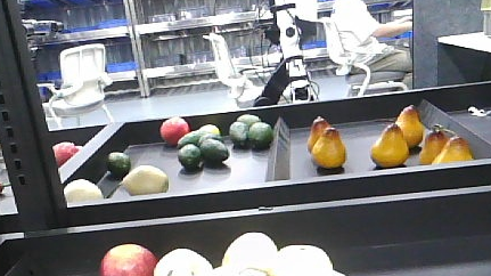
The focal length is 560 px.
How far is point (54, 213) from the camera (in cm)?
90.2
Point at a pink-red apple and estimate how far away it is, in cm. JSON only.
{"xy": [176, 127], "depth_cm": 154.5}
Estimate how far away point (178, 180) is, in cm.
125.5
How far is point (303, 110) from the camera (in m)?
1.590
